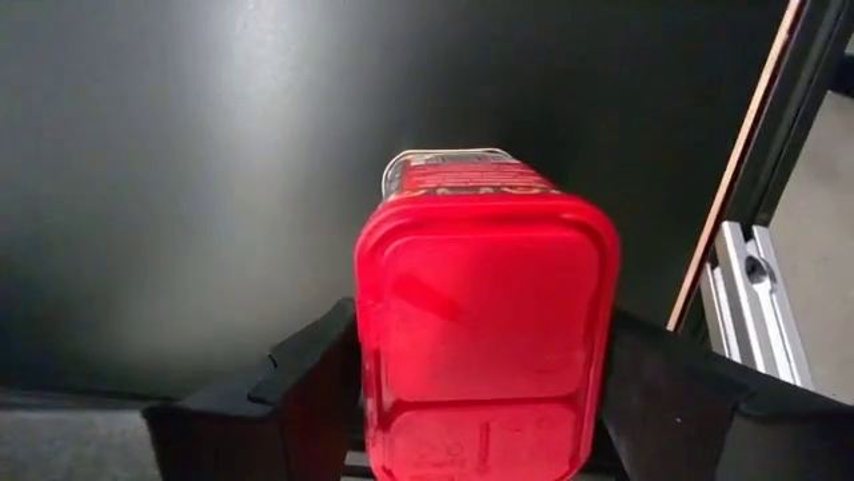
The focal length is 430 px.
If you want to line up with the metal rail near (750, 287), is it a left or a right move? right
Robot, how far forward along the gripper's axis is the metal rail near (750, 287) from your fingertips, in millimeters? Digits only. 48
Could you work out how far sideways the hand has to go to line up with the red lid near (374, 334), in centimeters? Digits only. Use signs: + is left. +2.1
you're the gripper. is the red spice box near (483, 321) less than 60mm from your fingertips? Yes.
